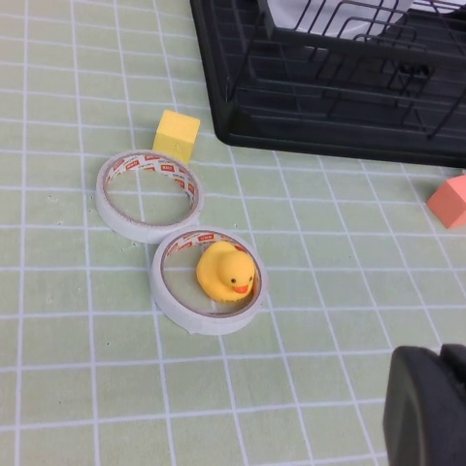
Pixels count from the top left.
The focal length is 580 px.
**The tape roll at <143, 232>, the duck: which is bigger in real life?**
The tape roll

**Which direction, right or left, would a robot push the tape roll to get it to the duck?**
Right

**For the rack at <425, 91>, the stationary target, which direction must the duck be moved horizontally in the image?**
Right

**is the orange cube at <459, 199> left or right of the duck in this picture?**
Right

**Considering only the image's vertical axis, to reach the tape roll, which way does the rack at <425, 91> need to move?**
Down

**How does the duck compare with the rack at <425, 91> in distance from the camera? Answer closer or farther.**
Closer

